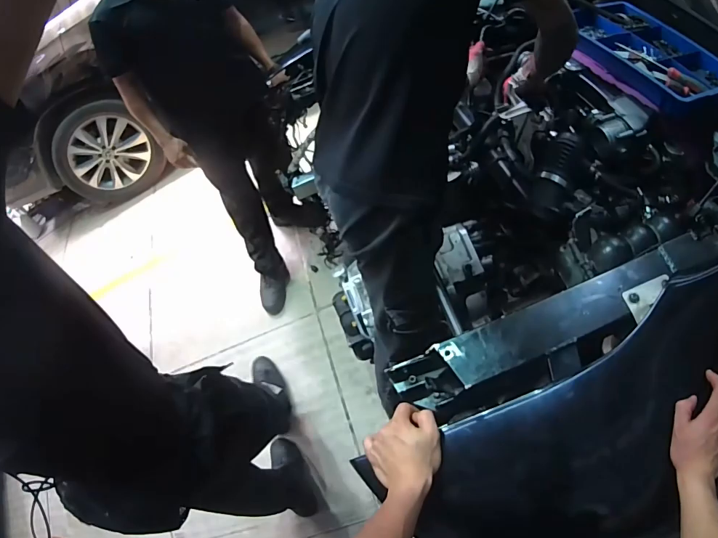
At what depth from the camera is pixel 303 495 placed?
4.152ft

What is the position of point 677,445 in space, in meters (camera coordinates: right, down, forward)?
(0.395, 0.212, 0.414)

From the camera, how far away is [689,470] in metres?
0.380

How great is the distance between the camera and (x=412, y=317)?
0.892 metres

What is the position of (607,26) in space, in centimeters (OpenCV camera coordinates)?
(67.7, -68.9, 95.8)

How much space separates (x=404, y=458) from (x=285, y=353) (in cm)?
124.9

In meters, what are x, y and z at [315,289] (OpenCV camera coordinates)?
(-0.176, 0.081, 1.792)

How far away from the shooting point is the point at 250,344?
5.738 ft

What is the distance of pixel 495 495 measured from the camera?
0.523 meters

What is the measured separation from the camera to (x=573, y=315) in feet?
1.998

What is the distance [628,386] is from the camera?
0.528m

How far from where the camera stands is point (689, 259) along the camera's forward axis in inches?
23.04

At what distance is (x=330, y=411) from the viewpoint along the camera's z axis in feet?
4.867
